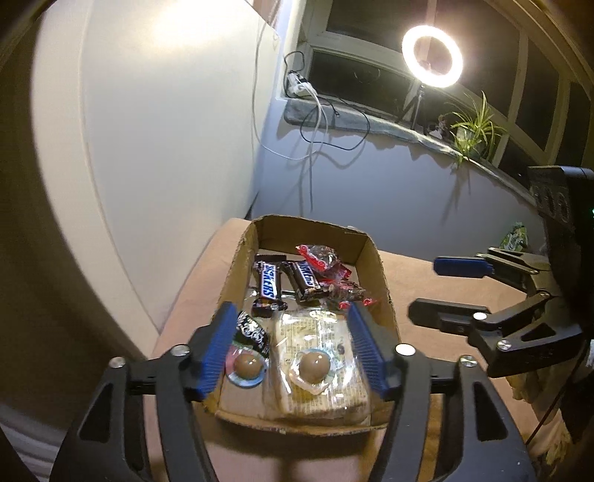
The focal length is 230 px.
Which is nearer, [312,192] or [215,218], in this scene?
[215,218]

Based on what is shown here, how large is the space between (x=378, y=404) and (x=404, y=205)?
0.704m

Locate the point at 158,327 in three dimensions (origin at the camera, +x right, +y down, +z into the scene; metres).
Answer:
(-0.155, 0.094, 0.219)

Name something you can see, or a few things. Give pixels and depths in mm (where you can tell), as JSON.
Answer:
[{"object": "small black-and-white packet", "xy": [255, 332], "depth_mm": 211}, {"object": "large clear-wrapped bread pack", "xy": [320, 393]}, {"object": "ring light", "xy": [432, 55]}, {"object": "potted plant", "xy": [474, 130]}, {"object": "green packet", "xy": [513, 237]}, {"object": "open cardboard box", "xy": [382, 281], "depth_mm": 250}]

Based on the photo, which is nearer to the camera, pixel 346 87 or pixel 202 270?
pixel 202 270

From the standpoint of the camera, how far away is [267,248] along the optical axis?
335mm

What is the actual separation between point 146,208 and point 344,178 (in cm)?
63.5

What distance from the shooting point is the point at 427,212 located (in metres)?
0.732

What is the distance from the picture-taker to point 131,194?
0.147 metres

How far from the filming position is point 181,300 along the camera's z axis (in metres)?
0.249

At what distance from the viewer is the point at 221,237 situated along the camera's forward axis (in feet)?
1.171

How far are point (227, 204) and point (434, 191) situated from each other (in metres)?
0.682

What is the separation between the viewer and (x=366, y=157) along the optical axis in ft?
2.132

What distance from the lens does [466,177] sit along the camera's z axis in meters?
0.624

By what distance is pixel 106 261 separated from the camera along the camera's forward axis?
12.2cm

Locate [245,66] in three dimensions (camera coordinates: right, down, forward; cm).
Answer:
(-8.2, -31.0, 29.6)

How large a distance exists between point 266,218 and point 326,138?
45.5 centimetres

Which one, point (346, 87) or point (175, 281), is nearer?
point (175, 281)
